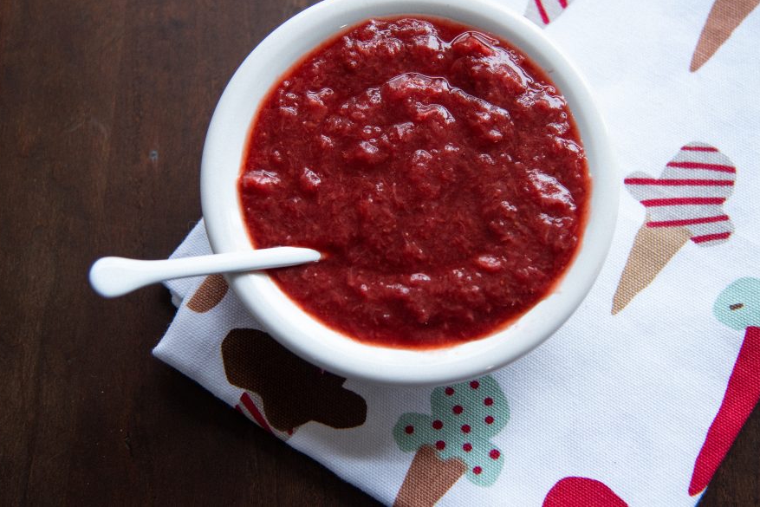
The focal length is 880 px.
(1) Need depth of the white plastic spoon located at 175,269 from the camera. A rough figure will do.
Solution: 0.26 meters
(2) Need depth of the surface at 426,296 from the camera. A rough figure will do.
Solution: 0.26 meters
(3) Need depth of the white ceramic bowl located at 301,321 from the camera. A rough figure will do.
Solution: 0.26 meters
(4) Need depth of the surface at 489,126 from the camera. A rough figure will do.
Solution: 0.27 meters
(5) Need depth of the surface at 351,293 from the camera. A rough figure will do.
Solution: 0.26 meters
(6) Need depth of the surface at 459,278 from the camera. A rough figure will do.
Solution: 0.26 meters
